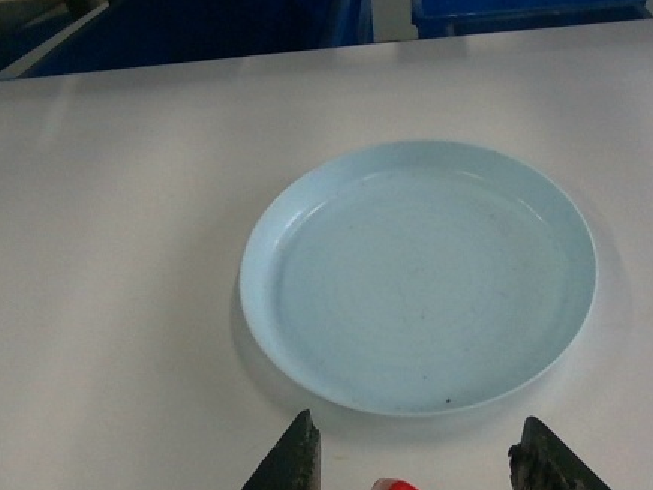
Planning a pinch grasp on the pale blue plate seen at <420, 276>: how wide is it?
18.6 cm

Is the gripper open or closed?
The gripper is open, with its two fingers apart.

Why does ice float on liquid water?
Ice floats because it is less dense than liquid water.

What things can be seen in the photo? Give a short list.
Plate, white table, blue bins, gripper fingers, small red and white object

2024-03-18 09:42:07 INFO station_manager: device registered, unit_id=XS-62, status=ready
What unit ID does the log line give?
XS-62

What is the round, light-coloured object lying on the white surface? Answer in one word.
Plate

